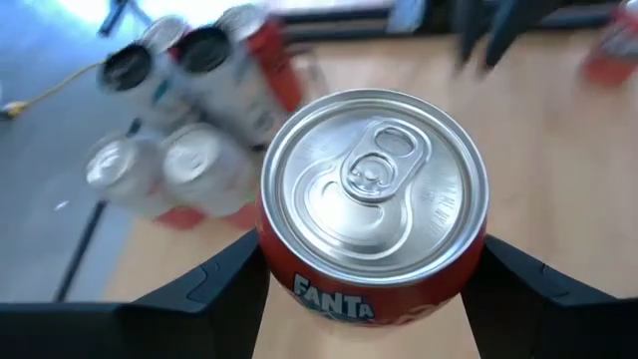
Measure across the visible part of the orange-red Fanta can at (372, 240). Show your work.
Real span ≈ 6.3 cm
Edge pixels: (372, 90), (372, 326)
Span in the image = 326 − 90 = 236 px
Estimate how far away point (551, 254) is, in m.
0.407
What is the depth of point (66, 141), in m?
1.825
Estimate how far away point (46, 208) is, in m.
1.645
